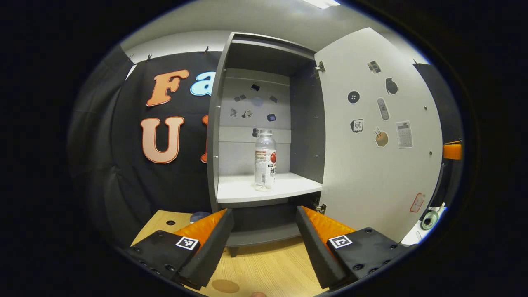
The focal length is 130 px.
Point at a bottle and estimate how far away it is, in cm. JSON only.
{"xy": [266, 144], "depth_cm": 37.0}
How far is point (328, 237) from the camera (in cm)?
7.3
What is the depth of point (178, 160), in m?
0.62
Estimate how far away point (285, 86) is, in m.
0.63
